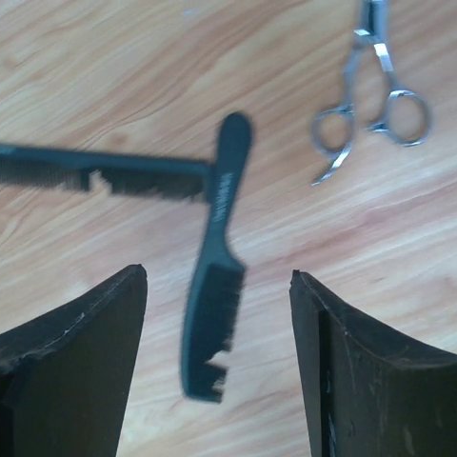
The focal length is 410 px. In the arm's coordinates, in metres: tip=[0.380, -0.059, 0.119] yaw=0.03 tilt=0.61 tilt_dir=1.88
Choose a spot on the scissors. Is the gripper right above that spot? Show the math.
Scissors: at (369, 30)
Where the gripper would land: (258, 206)
Gap right in the picture: about 0.057 m
Gap up in the picture: about 0.094 m
Picture right, in the arm's axes = (cos(yaw), sin(yaw)) = (cos(0.03), sin(0.03)) = (1.000, 0.030)
Picture up, in the arm's axes = (-sin(yaw), cos(yaw)) = (-0.030, 1.000)
Move = gap right * picture right + gap up * picture up = 0.057 * (1.000, 0.030) + 0.094 * (-0.030, 1.000) = (0.054, 0.096) m
Goal = tip + move = (0.380, -0.059) + (0.054, 0.096) = (0.434, 0.037) m
Length of the move = sqrt(0.054^2 + 0.096^2) = 0.110 m
Lined up (within 0.02 m)? 0.110 >= 0.02, so no
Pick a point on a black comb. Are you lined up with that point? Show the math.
Black comb: at (212, 300)
Where the gripper would land: (258, 206)
Gap right in the picture: about -0.031 m
Gap up in the picture: about -0.065 m
Picture right, in the arm's axes = (cos(yaw), sin(yaw)) = (cos(0.03), sin(0.03)) = (1.000, 0.030)
Picture up, in the arm's axes = (-sin(yaw), cos(yaw)) = (-0.030, 1.000)
Move = gap right * picture right + gap up * picture up = -0.031 * (1.000, 0.030) + (-0.065) * (-0.030, 1.000) = (-0.029, -0.066) m
Goal = tip + move = (0.380, -0.059) + (-0.029, -0.066) = (0.351, -0.125) m
Length of the move = sqrt((-0.029)^2 + (-0.066)^2) = 0.072 m
Lined up (within 0.02 m)? 0.072 >= 0.02, so no
